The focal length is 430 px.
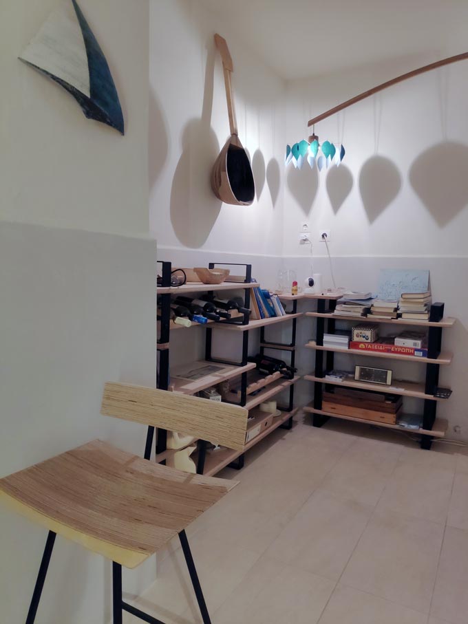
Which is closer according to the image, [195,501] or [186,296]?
[195,501]

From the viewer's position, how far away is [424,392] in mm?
2996

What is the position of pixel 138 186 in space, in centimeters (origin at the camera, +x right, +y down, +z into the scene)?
(-35, -46, 160)

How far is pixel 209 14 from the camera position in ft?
8.71

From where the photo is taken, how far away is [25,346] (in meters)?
1.22

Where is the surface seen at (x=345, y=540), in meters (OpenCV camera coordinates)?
(0.52, 1.07, 2.01)

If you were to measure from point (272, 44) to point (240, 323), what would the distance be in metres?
2.01

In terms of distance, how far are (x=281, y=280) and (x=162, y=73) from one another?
1.91 metres

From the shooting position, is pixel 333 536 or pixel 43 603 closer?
pixel 43 603

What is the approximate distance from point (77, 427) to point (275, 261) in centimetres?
257

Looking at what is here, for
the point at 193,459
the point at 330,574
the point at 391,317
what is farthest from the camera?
the point at 391,317

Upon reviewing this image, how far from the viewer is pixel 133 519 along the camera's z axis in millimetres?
1035

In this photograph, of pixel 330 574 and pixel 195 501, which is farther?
pixel 330 574

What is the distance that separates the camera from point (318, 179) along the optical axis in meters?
3.59

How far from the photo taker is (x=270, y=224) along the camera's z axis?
3.56 m

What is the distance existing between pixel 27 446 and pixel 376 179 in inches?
121

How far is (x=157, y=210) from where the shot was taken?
2355 mm

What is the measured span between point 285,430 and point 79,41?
280 cm

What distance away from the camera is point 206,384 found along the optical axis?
2256 mm

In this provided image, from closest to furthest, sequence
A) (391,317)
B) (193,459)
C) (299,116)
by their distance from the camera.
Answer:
(193,459) → (391,317) → (299,116)

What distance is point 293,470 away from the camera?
268cm

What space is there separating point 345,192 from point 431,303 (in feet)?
3.60

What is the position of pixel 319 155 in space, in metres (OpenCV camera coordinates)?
(0.68, -1.24, 3.42)
